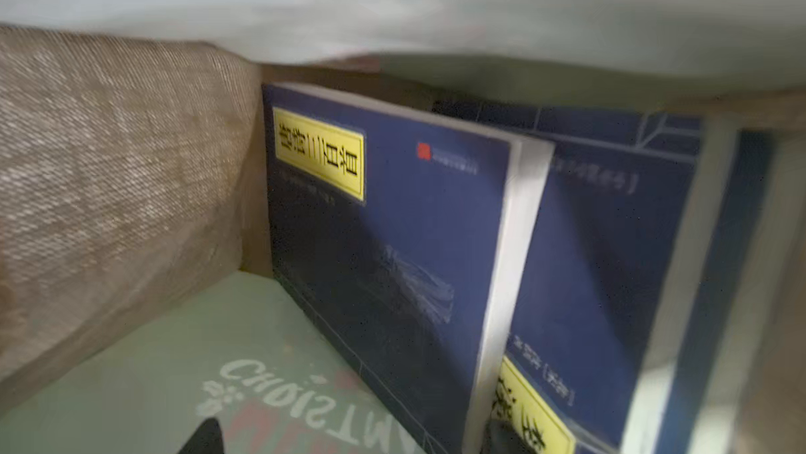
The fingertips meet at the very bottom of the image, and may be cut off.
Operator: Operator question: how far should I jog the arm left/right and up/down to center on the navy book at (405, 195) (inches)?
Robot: 0.8 inches right, 0.0 inches up.
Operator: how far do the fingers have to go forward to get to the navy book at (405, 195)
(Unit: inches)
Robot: 4.1 inches.
